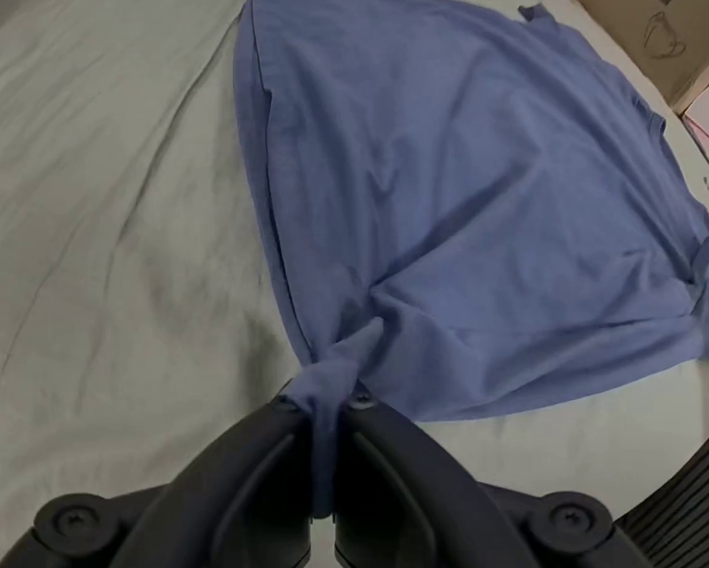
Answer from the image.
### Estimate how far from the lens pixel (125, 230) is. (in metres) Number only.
0.166

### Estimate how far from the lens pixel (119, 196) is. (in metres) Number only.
0.170

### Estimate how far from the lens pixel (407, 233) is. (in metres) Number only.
0.205

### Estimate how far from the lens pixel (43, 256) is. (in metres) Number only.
0.147

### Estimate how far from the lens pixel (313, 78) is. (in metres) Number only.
0.222

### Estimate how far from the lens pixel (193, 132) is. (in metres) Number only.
0.195

